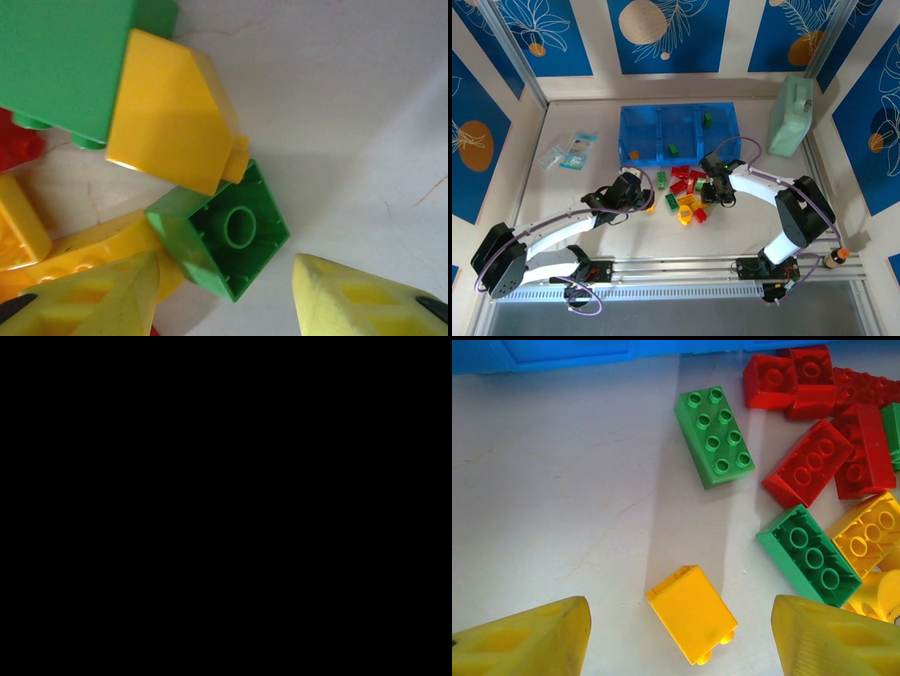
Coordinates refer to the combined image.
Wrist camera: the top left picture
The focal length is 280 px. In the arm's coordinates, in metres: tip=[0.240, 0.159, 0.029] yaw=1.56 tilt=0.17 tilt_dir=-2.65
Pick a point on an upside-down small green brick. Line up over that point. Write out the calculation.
Upside-down small green brick: pixel (227, 238)
Where the gripper would land: (226, 266)
Error right in the image ≈ 0.001 m
Error up in the image ≈ 0.016 m
Image right, in the arm's axes = (cos(yaw), sin(yaw)) = (cos(1.56), sin(1.56)) = (0.011, 1.000)
Image up, in the arm's axes = (-sin(yaw), cos(yaw)) = (-1.000, 0.011)
Move = error right × image right + error up × image up = 0.001 × (0.011, 1.000) + 0.016 × (-1.000, 0.011) = (-0.016, 0.001) m
Target = tip + move = (0.240, 0.159) + (-0.016, 0.001) = (0.224, 0.160) m
Distance to move = √((-0.016)² + 0.001²) = 0.016 m
Lined up to begin with (within 0.02 m)? 0.016 < 0.02, so yes
